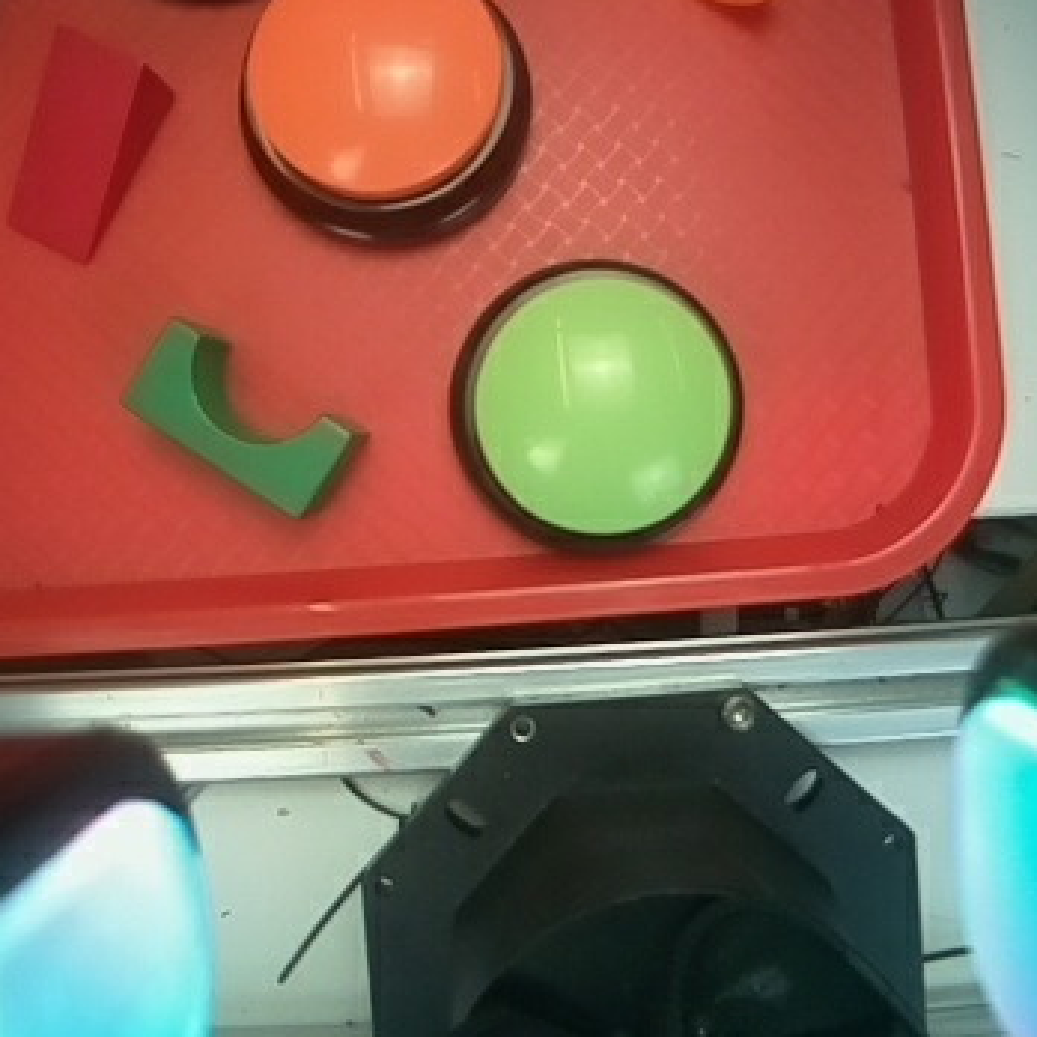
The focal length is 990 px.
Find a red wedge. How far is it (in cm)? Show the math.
Location: (78, 147)
Edges: (30, 237), (120, 56)
Apparent size = √((120 - 30)² + (237 - 56)²) = 202 px
Actual size ≈ 6.5 cm
Depth = focal length · actual size / apparent size = 990 · 6.5 / 202 = 31.9 cm
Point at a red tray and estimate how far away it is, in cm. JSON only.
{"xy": [859, 457], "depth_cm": 31.5}
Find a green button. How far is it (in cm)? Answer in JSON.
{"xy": [597, 409], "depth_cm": 26.9}
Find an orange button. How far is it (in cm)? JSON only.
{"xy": [385, 93], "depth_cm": 28.0}
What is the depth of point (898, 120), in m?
0.322
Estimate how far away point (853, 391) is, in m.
0.316
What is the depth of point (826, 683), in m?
0.305
